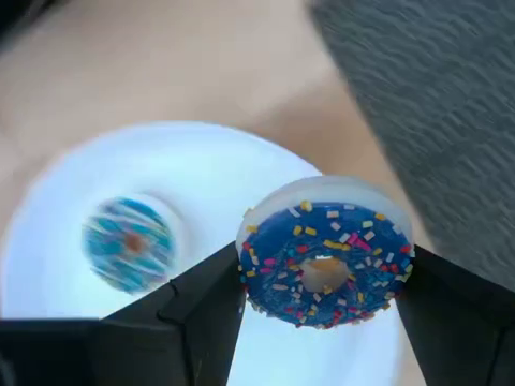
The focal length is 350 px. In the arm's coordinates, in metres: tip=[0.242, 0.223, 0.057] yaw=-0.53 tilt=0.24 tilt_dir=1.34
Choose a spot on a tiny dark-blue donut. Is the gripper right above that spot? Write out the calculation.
Tiny dark-blue donut: pixel (326, 266)
Spot straight below the gripper: (322, 257)
Gap right in the image ≈ 0.002 m
Gap up in the image ≈ 0.003 m
Image right, in the arm's axes = (cos(yaw), sin(yaw)) = (cos(-0.53), sin(-0.53)) = (0.863, -0.506)
Image up, in the arm's axes = (-sin(yaw), cos(yaw)) = (0.506, 0.863)
Move = gap right · image right + gap up · image up = 0.002 · (0.863, -0.506) + 0.003 · (0.506, 0.863) = (0.003, 0.002) m
Goal = tip + move = (0.242, 0.223) + (0.003, 0.002) = (0.245, 0.225) m
Distance to move = √(0.003² + 0.002²) = 0.004 m
Lined up (within 0.02 m)? 0.004 < 0.02, so yes
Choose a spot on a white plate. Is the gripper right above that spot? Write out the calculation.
White plate: pixel (202, 171)
Spot straight below the gripper: (322, 257)
Gap right in the image ≈ -0.051 m
Gap up in the image ≈ 0.026 m
Image right, in the arm's axes = (cos(yaw), sin(yaw)) = (cos(-0.53), sin(-0.53)) = (0.863, -0.506)
Image up, in the arm's axes = (-sin(yaw), cos(yaw)) = (0.506, 0.863)
Move = gap right · image right + gap up · image up = -0.051 · (0.863, -0.506) + 0.026 · (0.506, 0.863) = (-0.031, 0.048) m
Goal = tip + move = (0.242, 0.223) + (-0.031, 0.048) = (0.211, 0.271) m
Distance to move = √((-0.031)² + 0.048²) = 0.057 m
Lined up (within 0.02 m)? 0.057 ≥ 0.02, so no
